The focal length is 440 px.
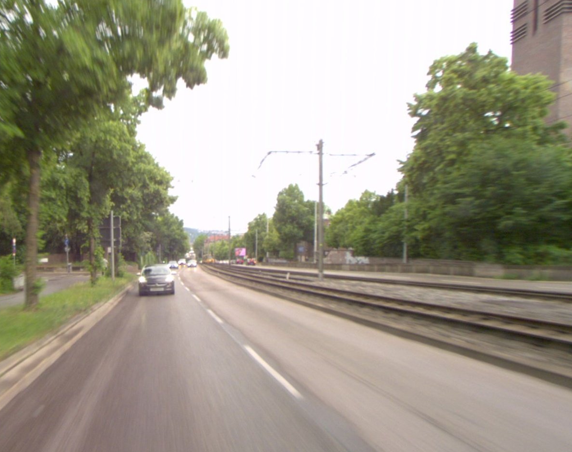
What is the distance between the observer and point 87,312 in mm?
10965

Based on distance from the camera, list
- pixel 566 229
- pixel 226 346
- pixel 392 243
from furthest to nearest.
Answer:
pixel 392 243, pixel 566 229, pixel 226 346

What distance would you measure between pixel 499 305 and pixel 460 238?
2189 cm

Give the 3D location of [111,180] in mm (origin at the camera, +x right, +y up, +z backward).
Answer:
(-8323, 2257, -19683)

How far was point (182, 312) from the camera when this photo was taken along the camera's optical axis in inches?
557

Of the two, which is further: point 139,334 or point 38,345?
point 139,334

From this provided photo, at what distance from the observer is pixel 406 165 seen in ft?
132

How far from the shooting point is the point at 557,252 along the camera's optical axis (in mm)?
32132

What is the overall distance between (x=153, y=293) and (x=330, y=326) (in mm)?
10289

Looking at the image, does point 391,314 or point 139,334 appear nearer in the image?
point 139,334

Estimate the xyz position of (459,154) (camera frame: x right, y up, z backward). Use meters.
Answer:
(11.25, 4.81, -36.53)

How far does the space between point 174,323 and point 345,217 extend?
66829 mm

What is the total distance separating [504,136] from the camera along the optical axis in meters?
36.9

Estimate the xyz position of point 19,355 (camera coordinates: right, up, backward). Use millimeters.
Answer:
(-3942, -1906, -5574)

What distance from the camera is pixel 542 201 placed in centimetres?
3337

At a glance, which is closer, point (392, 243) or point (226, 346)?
point (226, 346)

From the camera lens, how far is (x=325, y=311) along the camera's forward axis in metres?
13.4

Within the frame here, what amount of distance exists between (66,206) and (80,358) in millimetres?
13017

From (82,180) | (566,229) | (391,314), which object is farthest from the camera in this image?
(566,229)

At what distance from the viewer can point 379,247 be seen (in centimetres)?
4830

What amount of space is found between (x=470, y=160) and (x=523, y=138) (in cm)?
312

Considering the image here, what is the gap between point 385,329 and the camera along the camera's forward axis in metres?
10.5

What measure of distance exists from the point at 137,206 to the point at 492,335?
76.9 feet
